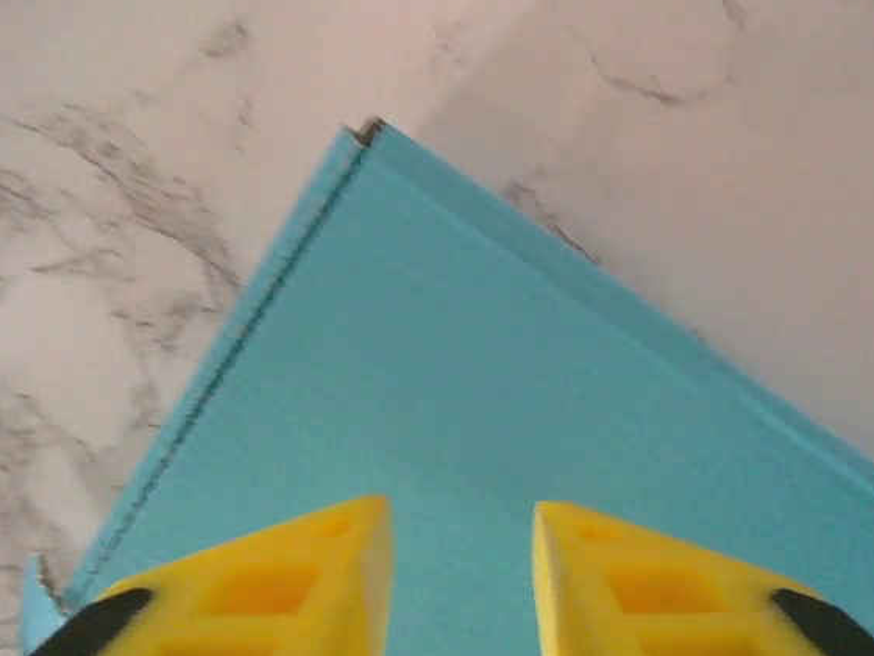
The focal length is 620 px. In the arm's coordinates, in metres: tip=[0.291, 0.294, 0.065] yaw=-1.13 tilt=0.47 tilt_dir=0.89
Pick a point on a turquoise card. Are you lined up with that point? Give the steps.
Turquoise card: at (420, 350)
Spot straight below the gripper: (492, 479)
Error right in the picture ≈ -0.014 m
Error up in the picture ≈ 0.025 m
Picture right, in the arm's axes = (cos(yaw), sin(yaw)) = (cos(-1.13), sin(-1.13)) = (0.427, -0.904)
Picture up, in the arm's axes = (-sin(yaw), cos(yaw)) = (0.904, 0.427)
Move = error right × picture right + error up × picture up = -0.014 × (0.427, -0.904) + 0.025 × (0.904, 0.427) = (0.017, 0.023) m
Goal = tip + move = (0.291, 0.294) + (0.017, 0.023) = (0.308, 0.317) m
Length of the move = √(0.017² + 0.023²) = 0.029 m
Lined up (within 0.02 m)? 0.029 ≥ 0.02, so no
